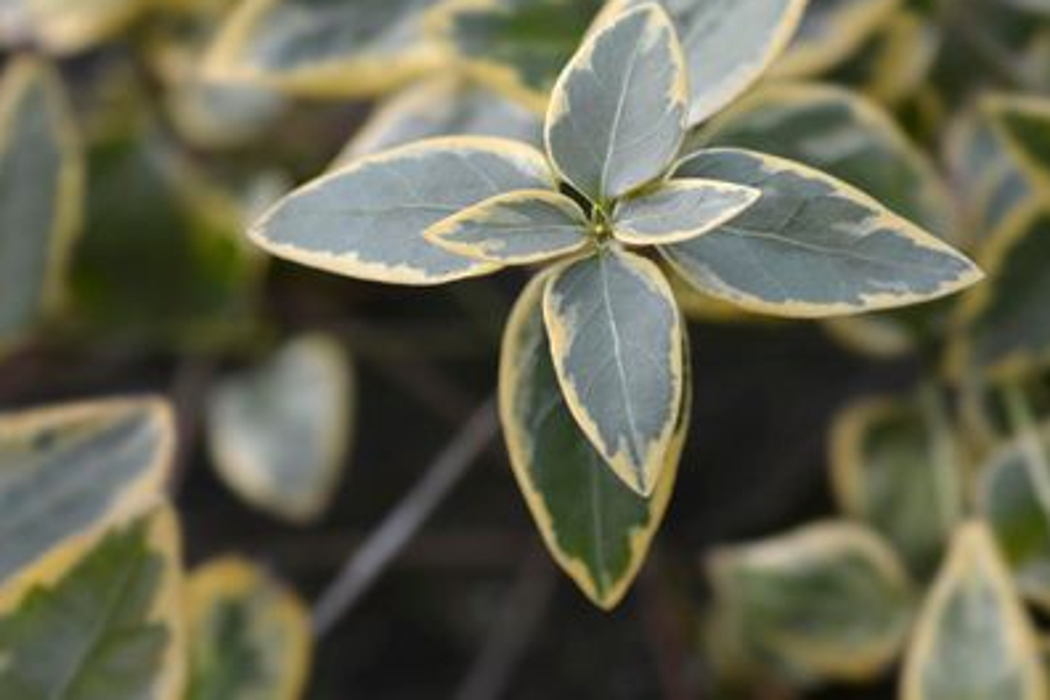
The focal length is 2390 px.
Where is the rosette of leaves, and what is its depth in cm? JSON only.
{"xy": [627, 234], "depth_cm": 27.6}
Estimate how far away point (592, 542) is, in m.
0.289
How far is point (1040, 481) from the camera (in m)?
0.371
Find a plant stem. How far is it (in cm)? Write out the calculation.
Location: (404, 521)
Opposite edges: (314, 632), (494, 401)
Size in the image = √((494 − 314)² + (632 − 401)²) = 293 px
Actual size ≈ 5.0 cm
Depth = focal length × actual size ÷ size in the image = 2390 × 5.0 ÷ 293 = 40.8 cm
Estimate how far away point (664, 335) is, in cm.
27.1
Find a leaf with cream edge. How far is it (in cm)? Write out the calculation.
Location: (574, 465)
Opposite edges: (510, 314), (624, 595)
Size in the image = √((624 − 510)² + (595 − 314)²) = 303 px
Actual size ≈ 3.7 cm
Depth = focal length × actual size ÷ size in the image = 2390 × 3.7 ÷ 303 = 29.2 cm
